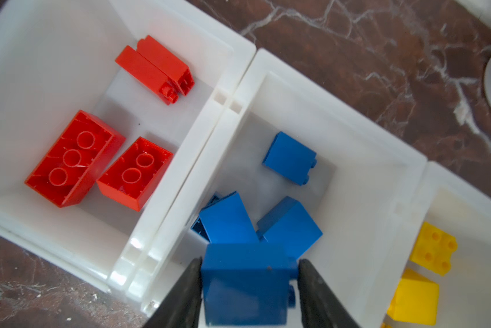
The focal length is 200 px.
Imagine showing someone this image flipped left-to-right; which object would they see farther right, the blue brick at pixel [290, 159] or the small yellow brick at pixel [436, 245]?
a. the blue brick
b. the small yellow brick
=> a. the blue brick
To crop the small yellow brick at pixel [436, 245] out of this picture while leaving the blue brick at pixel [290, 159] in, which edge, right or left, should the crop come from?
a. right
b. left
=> a. right
